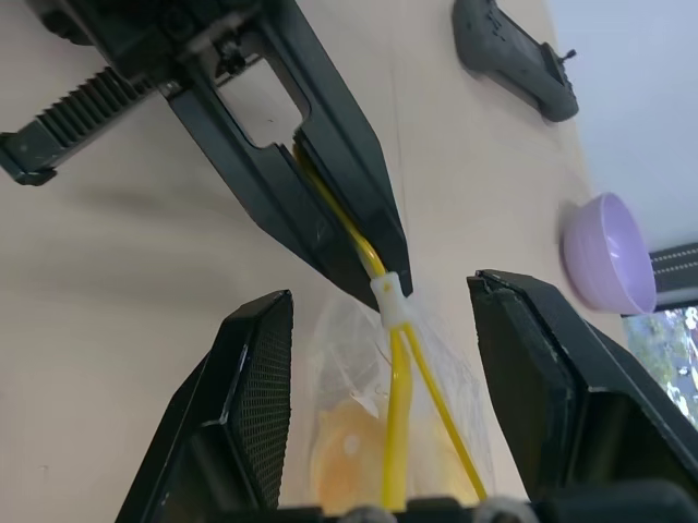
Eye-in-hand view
which of pixel x=283, y=75 and pixel x=466, y=98 does the camera see from farther away
pixel x=466, y=98
which of pixel x=542, y=153 and pixel x=336, y=266 does the camera see from farther away
pixel x=542, y=153
which of pixel x=71, y=114 and pixel x=224, y=337 does the camera see from farther away
pixel x=71, y=114
depth from camera for pixel x=280, y=293
[inches]
about 3.6 inches
